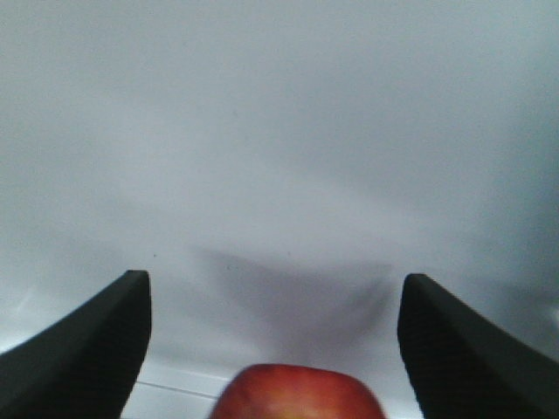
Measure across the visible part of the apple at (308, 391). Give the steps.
Physical size ~ 5.2 cm
Opposite edges: (224, 391), (371, 391)
Size in the image = 371 - 224 = 147 px
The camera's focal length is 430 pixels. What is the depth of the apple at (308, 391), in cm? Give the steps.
Distance = focal length * physical size / size in the image = 430 * 5.2 / 147 = 15.2 cm
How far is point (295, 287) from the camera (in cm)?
16.8
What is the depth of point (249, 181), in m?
0.153
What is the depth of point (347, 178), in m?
0.150
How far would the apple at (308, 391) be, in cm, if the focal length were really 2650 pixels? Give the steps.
Distance = focal length * physical size / size in the image = 2650 * 5.2 / 147 = 93.7 cm
